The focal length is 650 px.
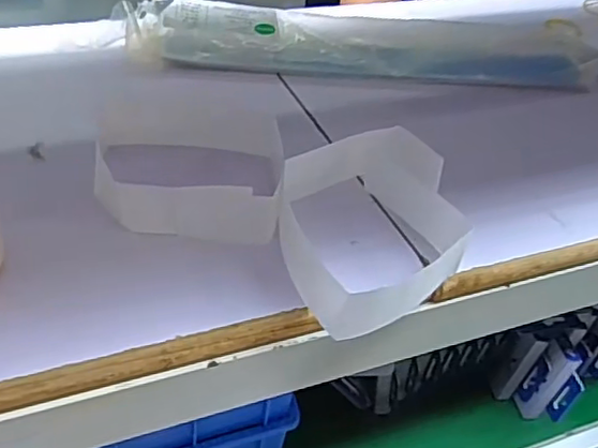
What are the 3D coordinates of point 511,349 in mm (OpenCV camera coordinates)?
(165, 98, 511)

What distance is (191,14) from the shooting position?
444mm

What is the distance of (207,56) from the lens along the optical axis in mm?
427

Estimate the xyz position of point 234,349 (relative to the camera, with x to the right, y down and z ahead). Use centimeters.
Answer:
(-2.8, 5.3, 27.0)

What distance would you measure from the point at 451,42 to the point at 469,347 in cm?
23.2

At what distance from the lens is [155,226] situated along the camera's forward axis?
0.992ft

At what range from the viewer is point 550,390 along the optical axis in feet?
1.646

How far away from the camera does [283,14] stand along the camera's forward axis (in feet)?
1.537

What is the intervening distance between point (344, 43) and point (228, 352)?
268 millimetres

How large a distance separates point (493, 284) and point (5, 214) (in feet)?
0.766

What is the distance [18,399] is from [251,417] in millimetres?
202

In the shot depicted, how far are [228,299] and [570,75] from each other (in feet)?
1.056

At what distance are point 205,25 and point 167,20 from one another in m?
0.026

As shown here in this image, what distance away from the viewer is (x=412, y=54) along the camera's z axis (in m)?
0.452

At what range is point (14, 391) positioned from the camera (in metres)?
0.236

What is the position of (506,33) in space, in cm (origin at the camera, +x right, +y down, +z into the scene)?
(15.2, -14.0, 48.2)

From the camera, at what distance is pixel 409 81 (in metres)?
0.436

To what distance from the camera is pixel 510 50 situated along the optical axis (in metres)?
0.470
